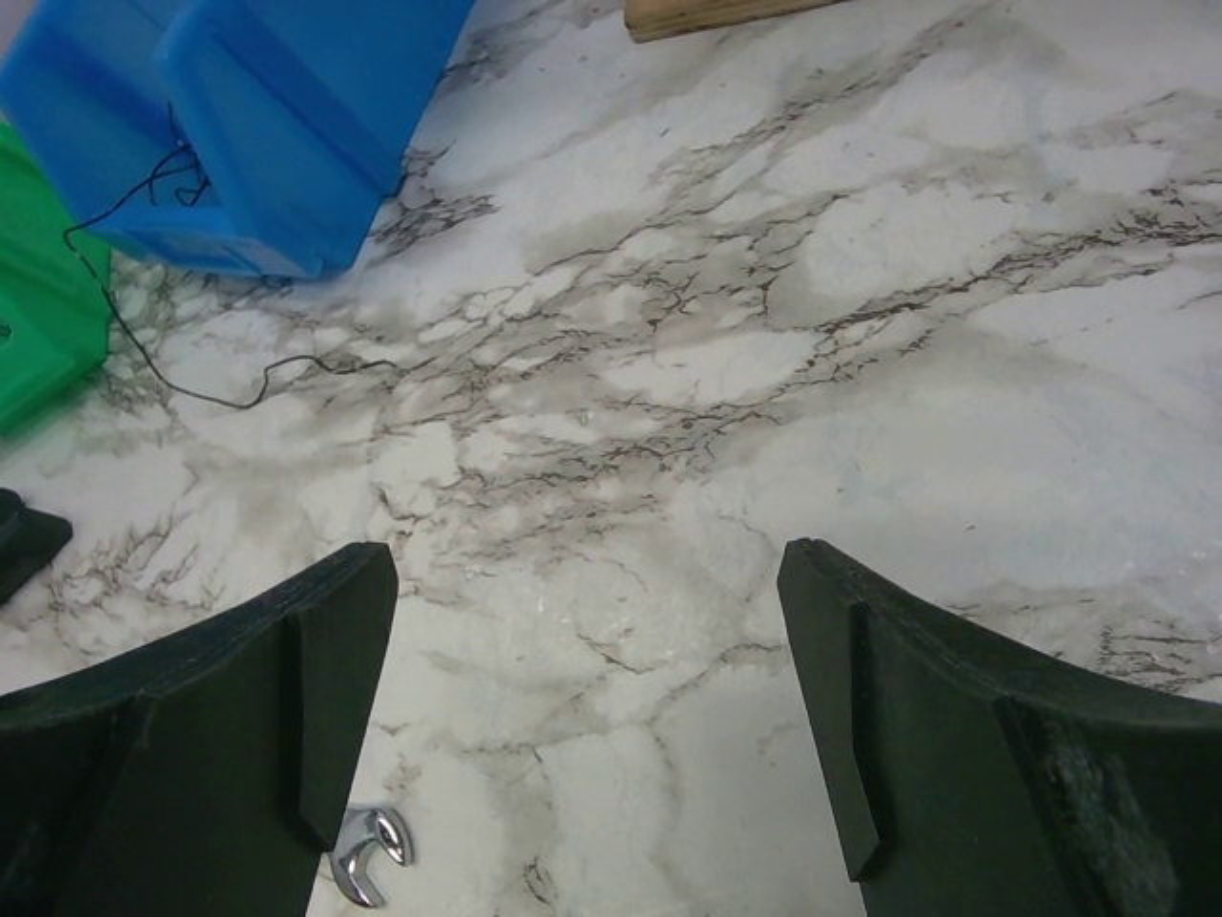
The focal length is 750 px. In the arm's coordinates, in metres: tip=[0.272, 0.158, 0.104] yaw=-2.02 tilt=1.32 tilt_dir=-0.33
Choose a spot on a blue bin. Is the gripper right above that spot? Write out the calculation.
Blue bin: at (294, 100)
Spot straight below the gripper: (726, 640)
Gap right in the picture ≈ -0.144 m
Gap up in the picture ≈ 0.223 m
Picture right, in the arm's axes = (cos(yaw), sin(yaw)) = (cos(-2.02), sin(-2.02)) = (-0.434, -0.901)
Picture up, in the arm's axes = (-sin(yaw), cos(yaw)) = (0.901, -0.434)
Move = gap right × picture right + gap up × picture up = -0.144 × (-0.434, -0.901) + 0.223 × (0.901, -0.434) = (0.263, 0.033) m
New position = tip + move = (0.272, 0.158) + (0.263, 0.033) = (0.535, 0.191) m
Distance to move = √(0.263² + 0.033²) = 0.265 m
Lined up (within 0.02 m)? 0.265 ≥ 0.02, so no
